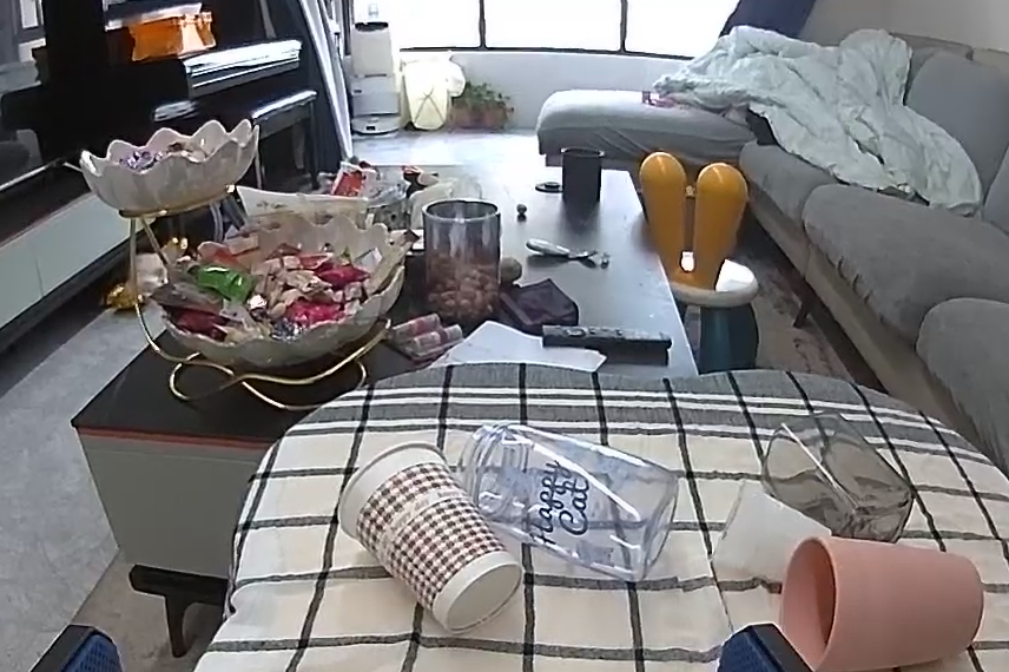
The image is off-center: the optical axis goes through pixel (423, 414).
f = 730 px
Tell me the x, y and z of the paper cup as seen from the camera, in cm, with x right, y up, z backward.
(0.5, -5.7, -37.0)
